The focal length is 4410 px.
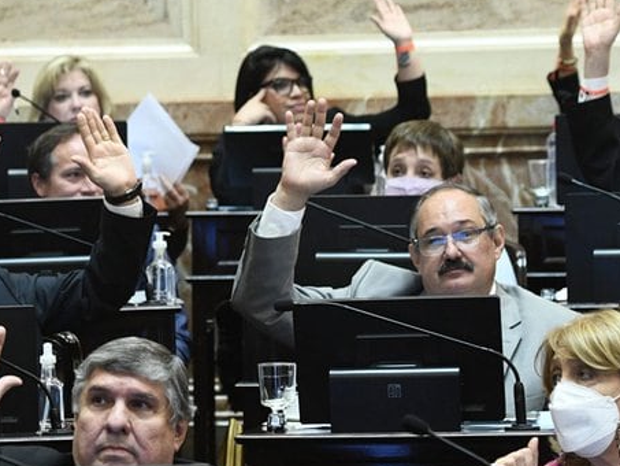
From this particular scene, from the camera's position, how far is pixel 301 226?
12.3 meters

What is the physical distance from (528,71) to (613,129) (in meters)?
3.49

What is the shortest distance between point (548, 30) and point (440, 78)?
48cm

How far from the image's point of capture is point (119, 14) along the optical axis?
17814 millimetres

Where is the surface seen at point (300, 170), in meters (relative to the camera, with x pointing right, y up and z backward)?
(-0.02, 0.15, -10.93)

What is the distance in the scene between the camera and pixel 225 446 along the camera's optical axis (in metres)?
13.9

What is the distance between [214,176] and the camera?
50.2ft

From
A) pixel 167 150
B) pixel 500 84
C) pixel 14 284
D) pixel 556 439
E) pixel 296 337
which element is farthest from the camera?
pixel 500 84

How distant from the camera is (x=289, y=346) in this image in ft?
38.5

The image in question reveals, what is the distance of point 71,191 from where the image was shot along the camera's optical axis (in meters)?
13.7

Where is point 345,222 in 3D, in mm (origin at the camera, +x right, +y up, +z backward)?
(102, 29, -12626)

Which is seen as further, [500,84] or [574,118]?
[500,84]

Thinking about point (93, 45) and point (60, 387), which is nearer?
point (60, 387)

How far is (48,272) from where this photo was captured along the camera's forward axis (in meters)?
12.4

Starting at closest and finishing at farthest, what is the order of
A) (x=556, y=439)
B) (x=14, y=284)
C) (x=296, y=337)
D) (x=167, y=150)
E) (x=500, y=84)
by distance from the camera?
(x=556, y=439), (x=296, y=337), (x=14, y=284), (x=167, y=150), (x=500, y=84)

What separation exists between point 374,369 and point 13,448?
106cm

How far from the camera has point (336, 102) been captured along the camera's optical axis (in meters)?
17.4

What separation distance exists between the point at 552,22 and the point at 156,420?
9065 millimetres

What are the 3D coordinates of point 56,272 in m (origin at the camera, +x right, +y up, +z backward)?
(-0.71, -0.11, -12.41)

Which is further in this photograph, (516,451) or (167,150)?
(167,150)

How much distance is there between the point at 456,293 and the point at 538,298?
25 centimetres

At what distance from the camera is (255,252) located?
11.0 m

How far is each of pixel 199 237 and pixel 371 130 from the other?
2.78 feet
